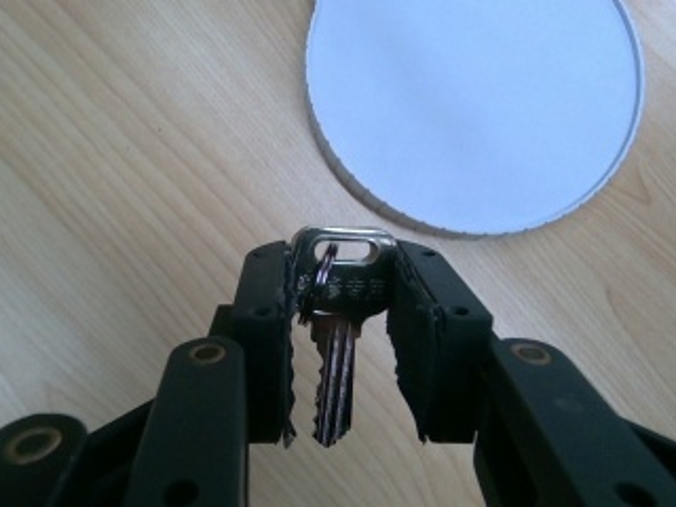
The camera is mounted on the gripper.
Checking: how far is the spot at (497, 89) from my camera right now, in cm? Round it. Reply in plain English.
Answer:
The depth is 23 cm.
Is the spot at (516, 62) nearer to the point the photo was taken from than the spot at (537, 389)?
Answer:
Nope.
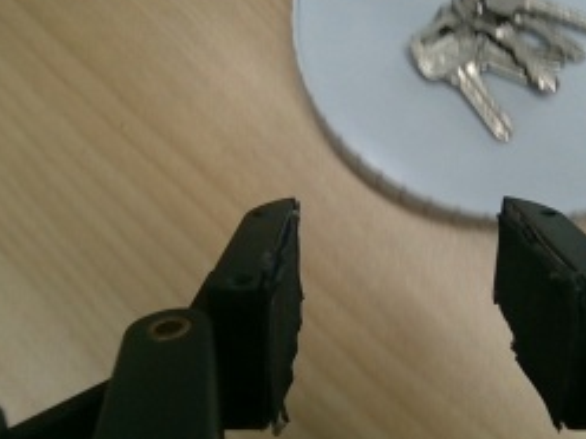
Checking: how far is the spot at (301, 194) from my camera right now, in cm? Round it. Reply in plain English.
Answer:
The depth is 20 cm.
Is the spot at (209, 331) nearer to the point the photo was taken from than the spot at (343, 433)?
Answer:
Yep.
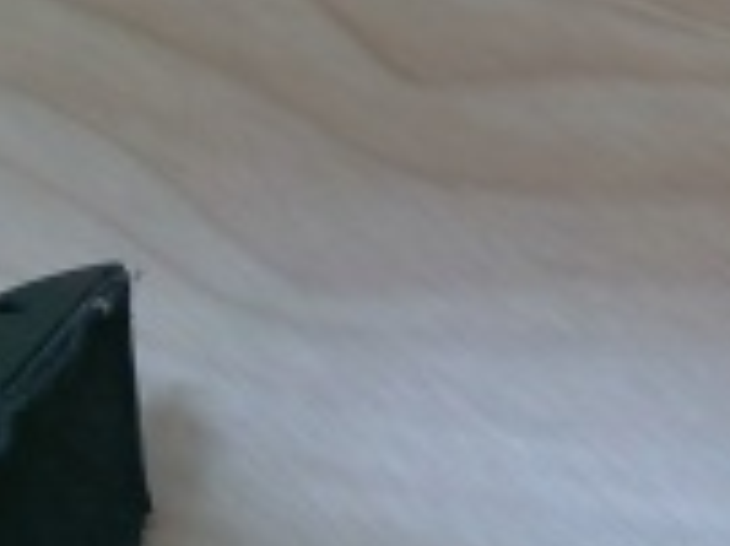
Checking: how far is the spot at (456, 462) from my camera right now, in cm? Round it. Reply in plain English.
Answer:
The depth is 11 cm.
